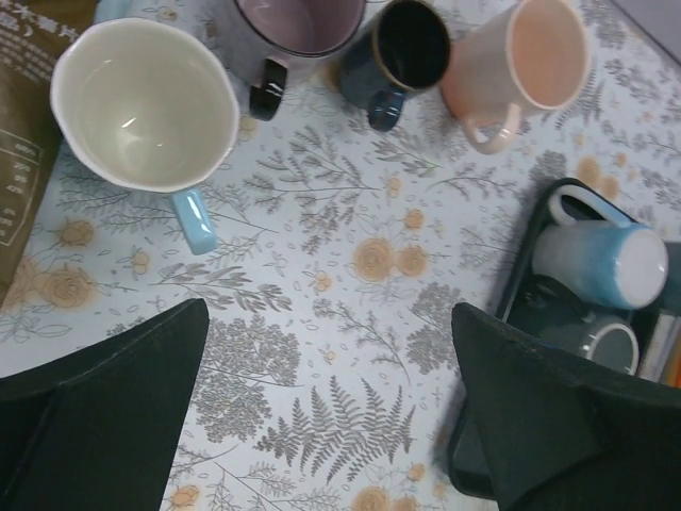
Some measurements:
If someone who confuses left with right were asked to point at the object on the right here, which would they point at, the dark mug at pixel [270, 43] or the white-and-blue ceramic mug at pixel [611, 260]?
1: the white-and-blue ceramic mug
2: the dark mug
2: the dark mug
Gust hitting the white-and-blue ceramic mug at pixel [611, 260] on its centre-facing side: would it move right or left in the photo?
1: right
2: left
1: right
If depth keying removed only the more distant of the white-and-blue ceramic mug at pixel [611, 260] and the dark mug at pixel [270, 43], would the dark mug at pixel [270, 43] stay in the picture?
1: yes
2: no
1: yes
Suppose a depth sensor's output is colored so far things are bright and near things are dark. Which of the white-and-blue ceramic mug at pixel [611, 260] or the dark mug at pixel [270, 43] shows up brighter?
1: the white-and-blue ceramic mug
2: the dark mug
1: the white-and-blue ceramic mug
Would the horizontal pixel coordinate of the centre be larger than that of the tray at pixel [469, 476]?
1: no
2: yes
1: no
